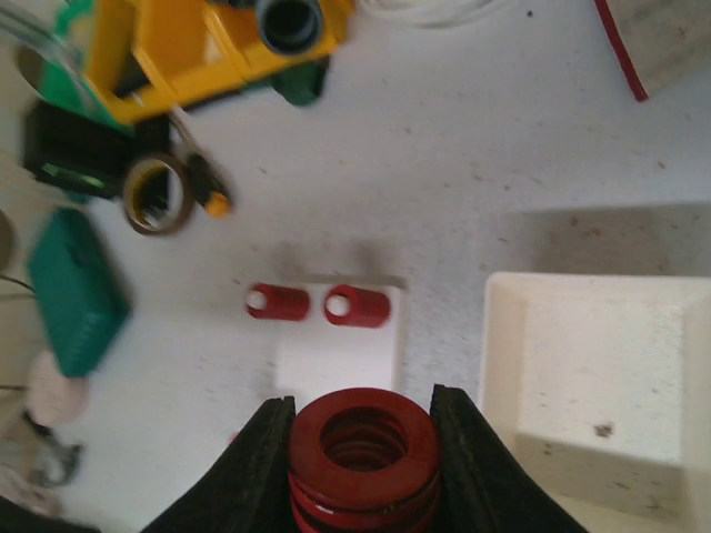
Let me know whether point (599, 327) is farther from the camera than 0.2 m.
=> yep
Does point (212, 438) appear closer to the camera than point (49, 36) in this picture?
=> yep
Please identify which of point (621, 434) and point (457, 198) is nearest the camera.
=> point (621, 434)
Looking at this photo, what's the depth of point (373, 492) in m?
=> approximately 0.072 m
